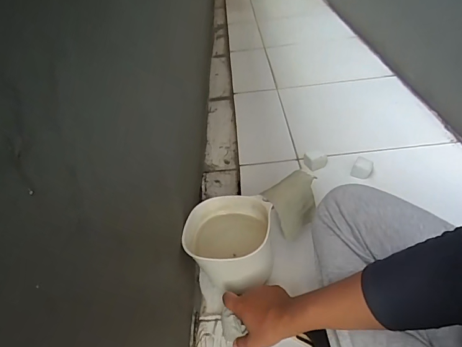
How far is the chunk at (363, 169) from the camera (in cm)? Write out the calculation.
Edge pixels: (366, 158), (358, 178)
Physical size ≈ 5.0 cm
Size in pixels = √((366 - 358)² + (178 - 158)²) = 22 px
Focal length ≈ 350 px
Distance from the camera = focal length × physical size / size in pixels = 350 × 5.0 / 22 = 79.5 cm
